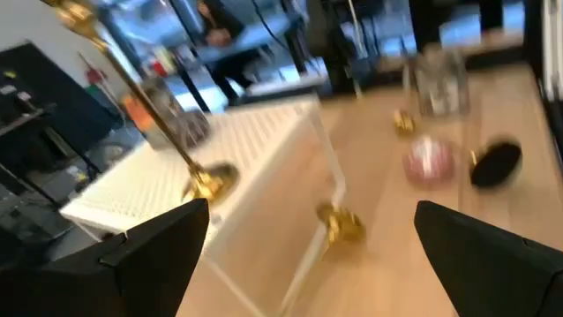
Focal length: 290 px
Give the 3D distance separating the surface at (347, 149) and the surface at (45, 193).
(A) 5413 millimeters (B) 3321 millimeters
(B)
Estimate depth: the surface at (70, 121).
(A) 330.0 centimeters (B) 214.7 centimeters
(A)
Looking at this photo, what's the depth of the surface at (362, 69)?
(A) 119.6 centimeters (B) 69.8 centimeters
(B)
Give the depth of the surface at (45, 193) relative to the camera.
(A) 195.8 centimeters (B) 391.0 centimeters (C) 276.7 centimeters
(C)
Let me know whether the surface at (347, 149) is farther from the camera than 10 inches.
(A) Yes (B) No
(A)
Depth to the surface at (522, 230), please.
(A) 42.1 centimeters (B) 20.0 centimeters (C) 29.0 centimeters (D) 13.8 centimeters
(C)
